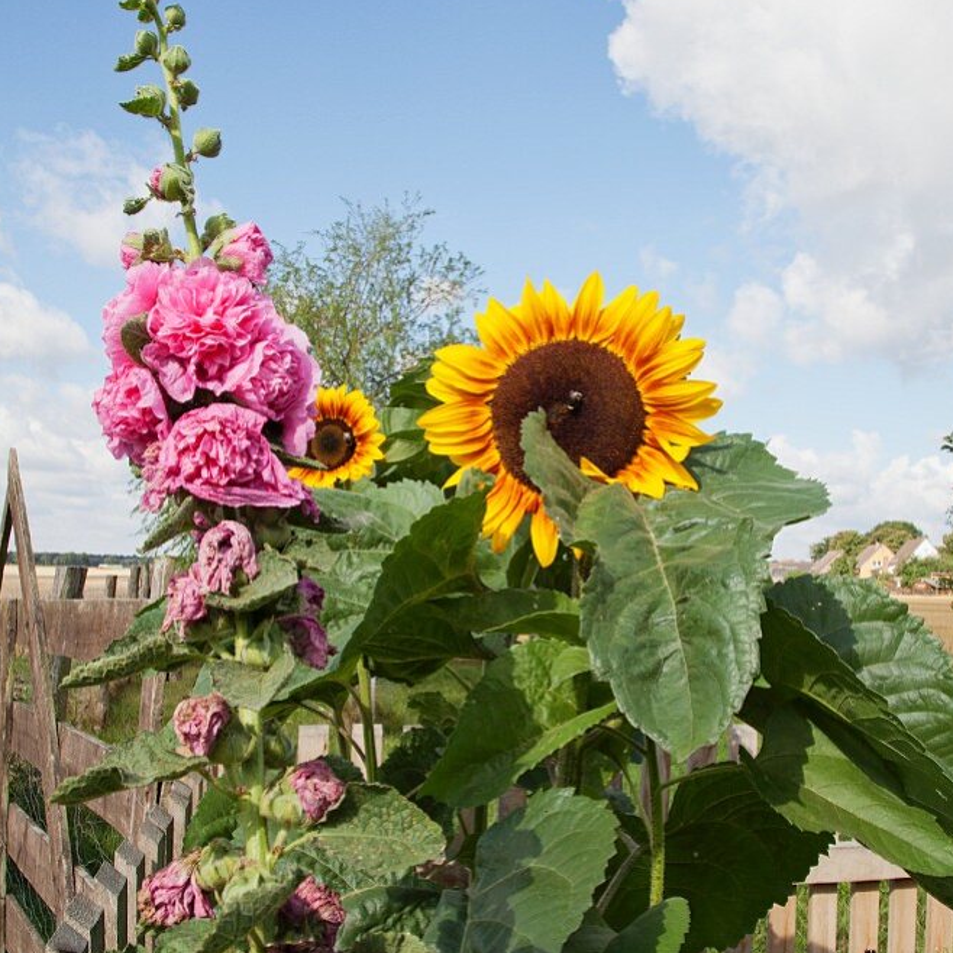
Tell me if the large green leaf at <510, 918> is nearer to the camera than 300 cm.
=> yes
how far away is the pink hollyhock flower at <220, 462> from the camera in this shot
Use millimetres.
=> 1097 mm
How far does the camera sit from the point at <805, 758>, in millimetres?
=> 1519 mm
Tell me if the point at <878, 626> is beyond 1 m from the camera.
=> yes
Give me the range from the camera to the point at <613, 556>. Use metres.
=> 1.40 m
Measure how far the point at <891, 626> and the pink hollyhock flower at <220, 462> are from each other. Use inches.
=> 28 in
